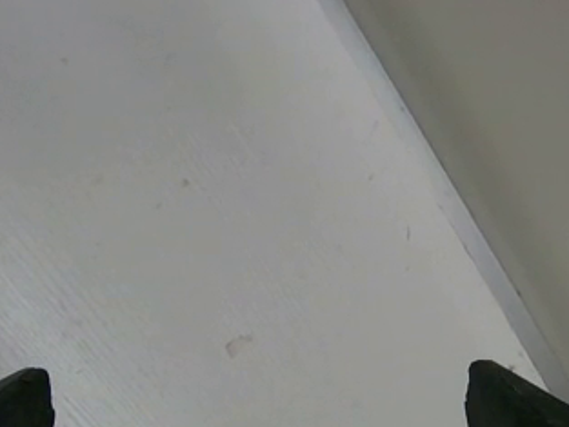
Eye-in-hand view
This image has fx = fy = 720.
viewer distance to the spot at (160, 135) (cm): 39.0
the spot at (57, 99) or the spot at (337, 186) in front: spot at (57, 99)
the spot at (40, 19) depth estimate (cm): 36.6
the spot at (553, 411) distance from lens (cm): 10.8
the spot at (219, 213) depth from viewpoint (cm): 40.2
